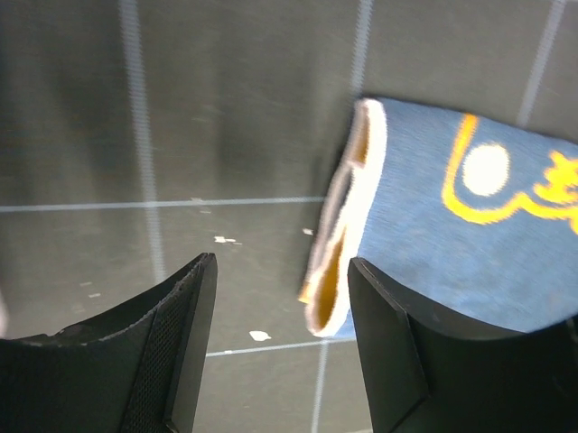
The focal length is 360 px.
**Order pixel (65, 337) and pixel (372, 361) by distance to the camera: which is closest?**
Pixel (65, 337)

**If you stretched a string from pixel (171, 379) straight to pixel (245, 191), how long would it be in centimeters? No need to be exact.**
11 centimetres

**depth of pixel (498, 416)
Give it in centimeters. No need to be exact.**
5 centimetres

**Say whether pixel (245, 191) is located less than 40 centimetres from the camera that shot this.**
Yes

